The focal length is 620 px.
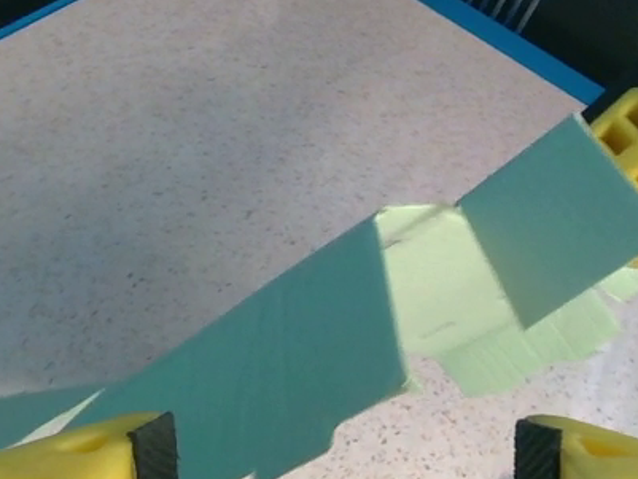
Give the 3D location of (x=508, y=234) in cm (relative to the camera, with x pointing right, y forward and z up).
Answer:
(4.9, 16.0, 0.1)

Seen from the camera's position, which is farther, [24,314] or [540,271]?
[24,314]

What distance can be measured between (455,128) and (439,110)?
0.086 feet

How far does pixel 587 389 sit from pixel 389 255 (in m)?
0.408

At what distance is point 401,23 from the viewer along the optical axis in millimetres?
712

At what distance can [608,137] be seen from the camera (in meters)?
0.212

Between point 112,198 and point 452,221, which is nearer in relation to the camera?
point 452,221

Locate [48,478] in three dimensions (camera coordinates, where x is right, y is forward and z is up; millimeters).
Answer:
(-31, 72, -27)

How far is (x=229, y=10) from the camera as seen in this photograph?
2.146 feet

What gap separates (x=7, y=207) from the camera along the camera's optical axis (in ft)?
1.541

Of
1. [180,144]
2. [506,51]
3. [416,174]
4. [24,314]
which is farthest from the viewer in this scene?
[506,51]

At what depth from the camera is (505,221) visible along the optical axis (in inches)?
6.28

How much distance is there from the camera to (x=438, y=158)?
60.4 cm

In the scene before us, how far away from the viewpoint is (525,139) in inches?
25.61

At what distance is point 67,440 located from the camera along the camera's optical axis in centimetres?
8.2

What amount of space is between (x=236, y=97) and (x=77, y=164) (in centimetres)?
16.1

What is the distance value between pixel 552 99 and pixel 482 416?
40.3 cm
